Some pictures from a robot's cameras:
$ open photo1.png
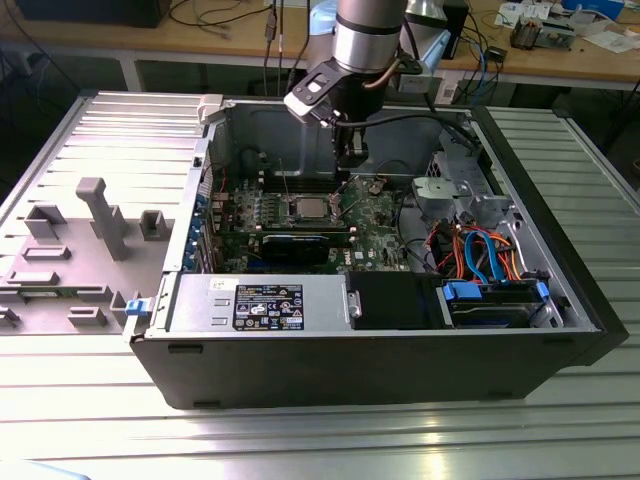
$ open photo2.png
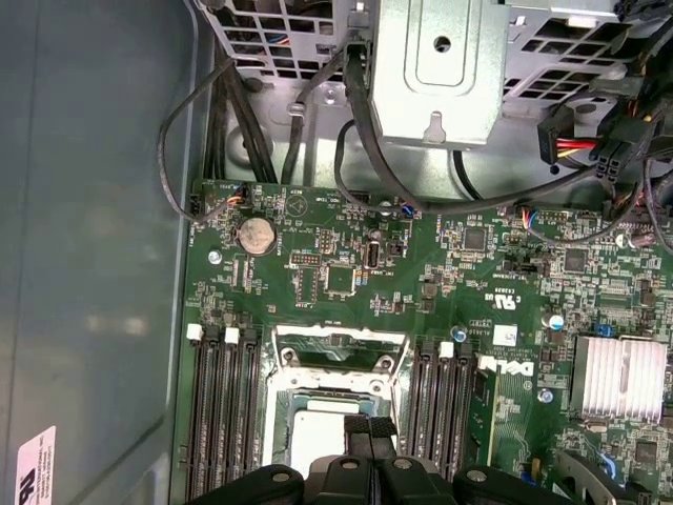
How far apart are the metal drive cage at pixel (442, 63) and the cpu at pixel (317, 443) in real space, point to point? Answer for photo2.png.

approximately 19.8 cm

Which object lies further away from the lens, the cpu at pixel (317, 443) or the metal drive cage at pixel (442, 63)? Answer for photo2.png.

the cpu

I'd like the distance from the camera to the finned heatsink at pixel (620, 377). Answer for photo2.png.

approximately 22.7 cm

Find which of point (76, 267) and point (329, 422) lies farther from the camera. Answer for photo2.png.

point (329, 422)

